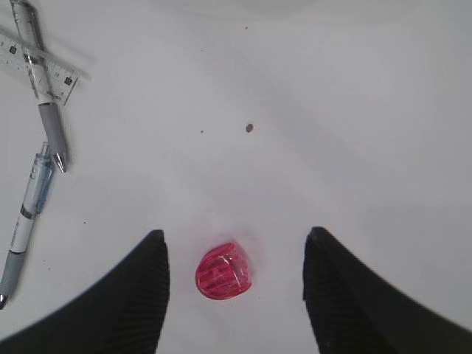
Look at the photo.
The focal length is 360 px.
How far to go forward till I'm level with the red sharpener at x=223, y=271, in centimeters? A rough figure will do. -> 12
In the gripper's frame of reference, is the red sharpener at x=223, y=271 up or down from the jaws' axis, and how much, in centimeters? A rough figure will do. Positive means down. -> 12
